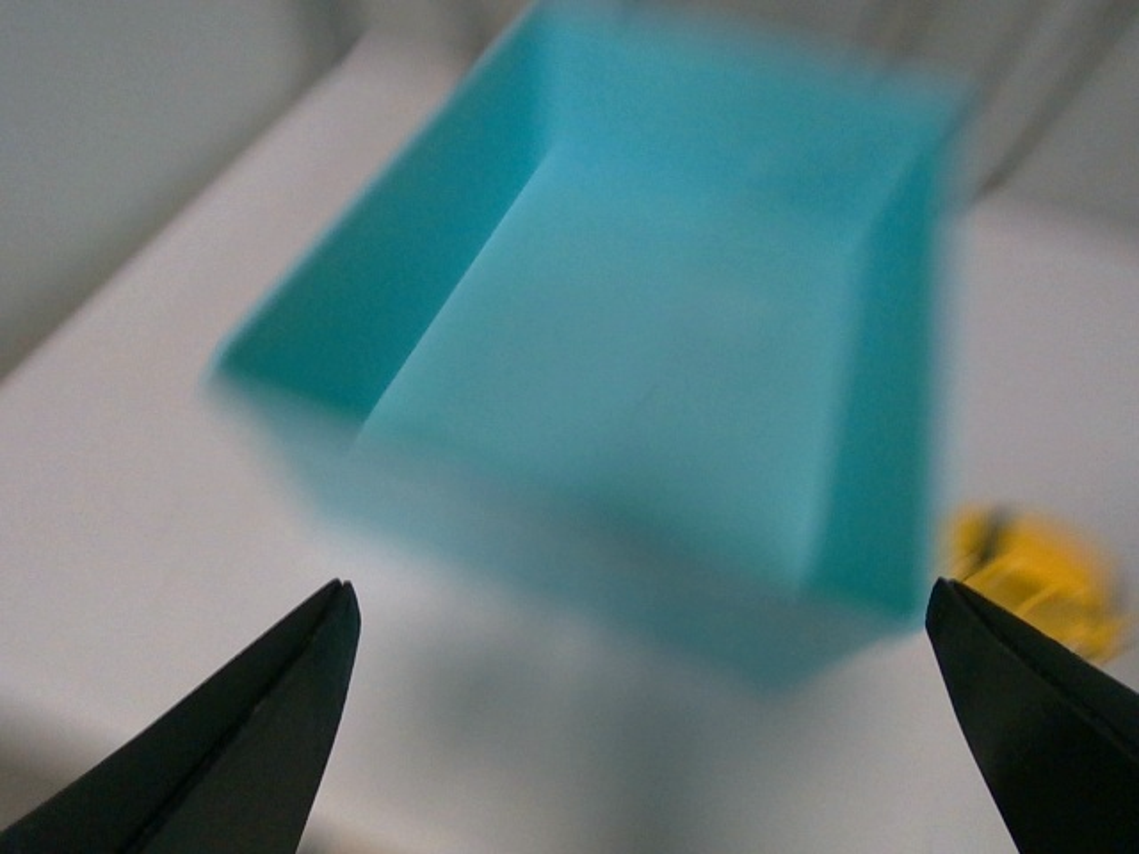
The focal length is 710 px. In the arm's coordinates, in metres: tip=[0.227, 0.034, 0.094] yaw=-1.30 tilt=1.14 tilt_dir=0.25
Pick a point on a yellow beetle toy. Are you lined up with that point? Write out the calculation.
Yellow beetle toy: at (1036, 579)
Where the gripper would land if it went straight down: (555, 800)
Gap right in the image ~ 0.192 m
Gap up in the image ~ 0.078 m
Image right, in the arm's axes = (cos(yaw), sin(yaw)) = (cos(-1.30), sin(-1.30)) = (0.267, -0.964)
Image up, in the arm's axes = (-sin(yaw), cos(yaw)) = (0.964, 0.267)
Move = gap right * image right + gap up * image up = 0.192 * (0.267, -0.964) + 0.078 * (0.964, 0.267) = (0.126, -0.164) m
Target = tip + move = (0.227, 0.034) + (0.126, -0.164) = (0.353, -0.130) m
Length of the move = sqrt(0.126**2 + (-0.164)**2) = 0.207 m
Lined up (within 0.02 m)? 0.207 >= 0.02, so no
